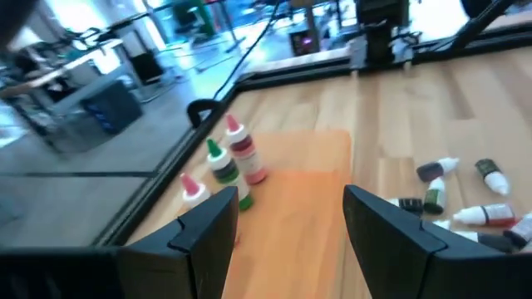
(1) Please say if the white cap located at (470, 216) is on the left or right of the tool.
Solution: right
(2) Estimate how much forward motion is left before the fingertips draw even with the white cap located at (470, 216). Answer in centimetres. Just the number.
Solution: 13.3
